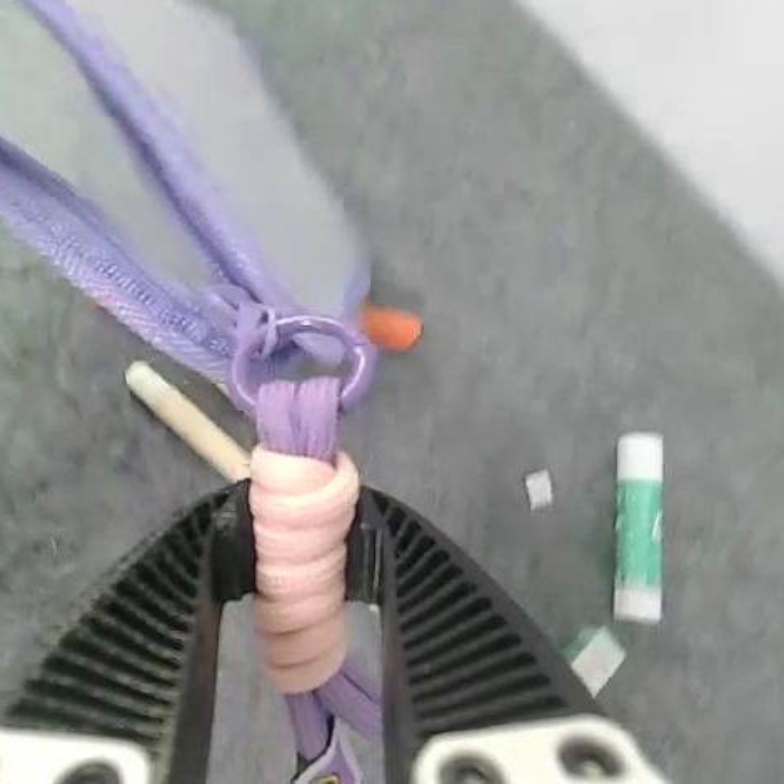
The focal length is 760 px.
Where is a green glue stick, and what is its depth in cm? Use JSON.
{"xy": [638, 526], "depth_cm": 34.0}
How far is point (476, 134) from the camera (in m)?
0.398
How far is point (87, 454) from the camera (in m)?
0.308
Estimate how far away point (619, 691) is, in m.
0.335
